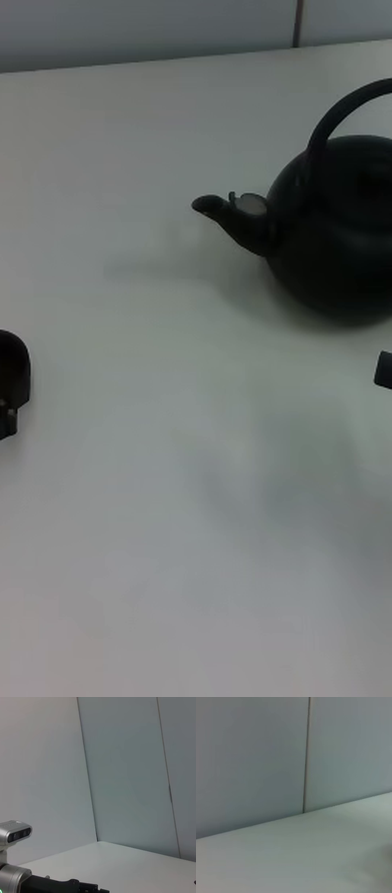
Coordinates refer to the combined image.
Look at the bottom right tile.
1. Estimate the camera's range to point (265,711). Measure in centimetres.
48.5 centimetres
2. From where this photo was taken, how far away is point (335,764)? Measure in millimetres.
608 millimetres
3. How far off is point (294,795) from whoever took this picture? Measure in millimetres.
556 millimetres
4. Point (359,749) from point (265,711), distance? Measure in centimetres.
22.2 centimetres
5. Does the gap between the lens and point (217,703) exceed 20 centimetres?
yes
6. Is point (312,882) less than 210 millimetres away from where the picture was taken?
no
